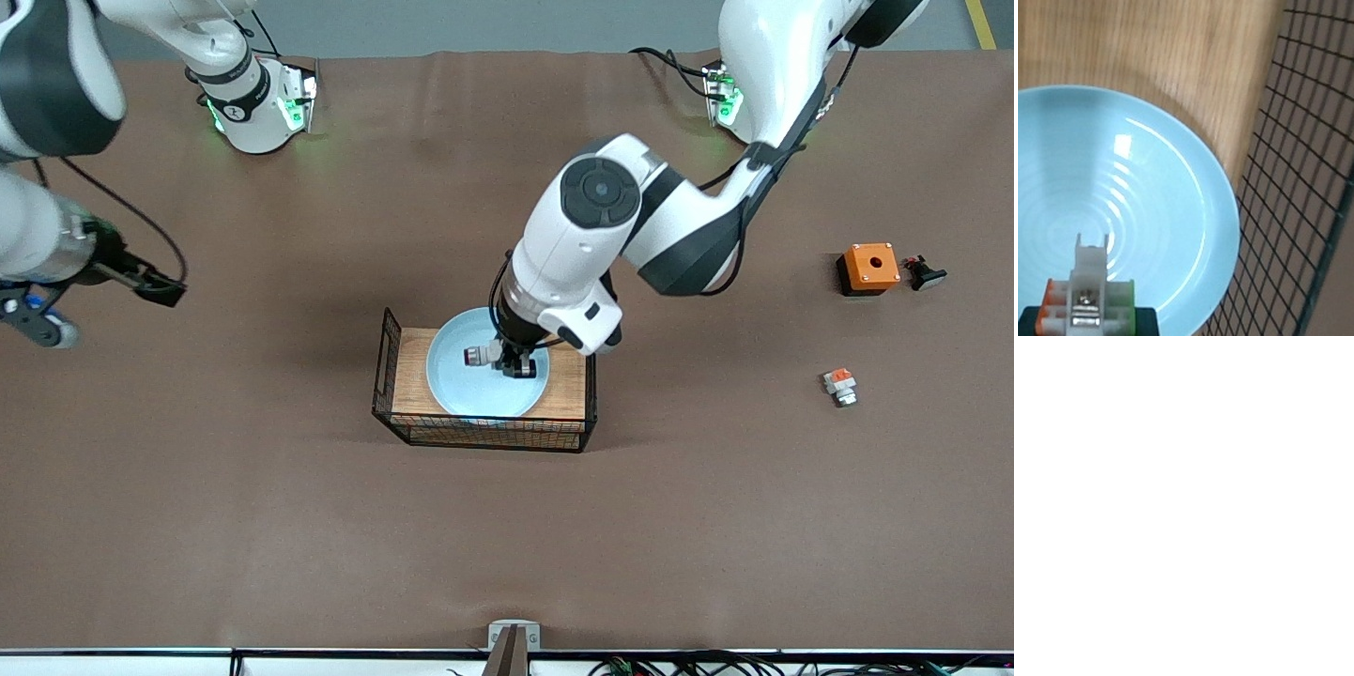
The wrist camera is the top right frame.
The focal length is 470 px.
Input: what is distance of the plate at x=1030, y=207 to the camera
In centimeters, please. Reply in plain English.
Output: From the viewpoint of this photo, the plate at x=1030, y=207 is 25.1cm away.
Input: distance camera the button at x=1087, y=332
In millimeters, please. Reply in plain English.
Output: The distance from the camera to the button at x=1087, y=332 is 126mm.
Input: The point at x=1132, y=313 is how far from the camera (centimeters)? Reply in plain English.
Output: From the viewpoint of this photo, the point at x=1132, y=313 is 13.9cm away.
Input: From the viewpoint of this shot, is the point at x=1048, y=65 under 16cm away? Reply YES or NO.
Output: NO
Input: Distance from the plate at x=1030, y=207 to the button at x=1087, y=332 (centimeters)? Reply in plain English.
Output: Measured point to point, the button at x=1087, y=332 and the plate at x=1030, y=207 are 14.0cm apart.
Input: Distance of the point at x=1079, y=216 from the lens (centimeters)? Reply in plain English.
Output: The z-distance from the camera to the point at x=1079, y=216 is 25.9cm.
